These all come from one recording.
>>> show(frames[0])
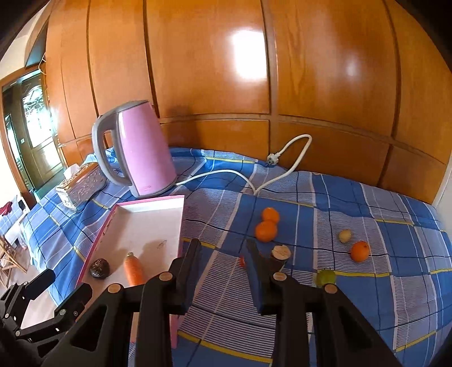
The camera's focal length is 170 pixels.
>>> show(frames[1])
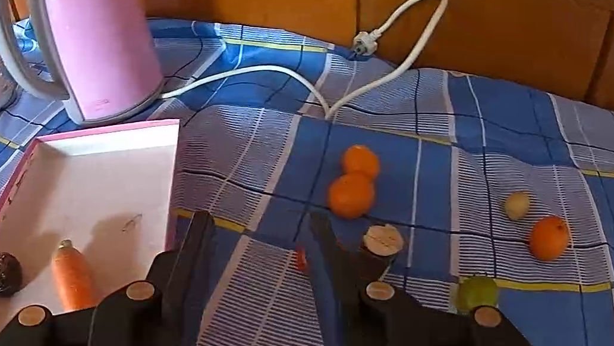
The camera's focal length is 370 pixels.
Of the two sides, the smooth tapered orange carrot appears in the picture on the left.
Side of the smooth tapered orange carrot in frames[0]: left.
